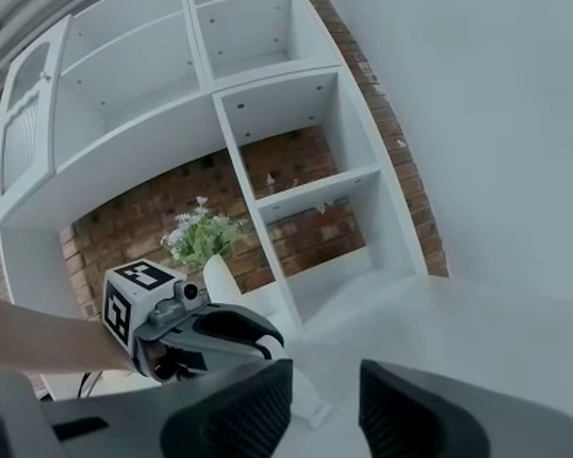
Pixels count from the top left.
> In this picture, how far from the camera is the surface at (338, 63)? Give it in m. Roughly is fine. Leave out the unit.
0.43
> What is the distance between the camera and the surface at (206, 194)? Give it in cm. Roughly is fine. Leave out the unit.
70
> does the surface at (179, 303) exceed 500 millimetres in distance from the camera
No
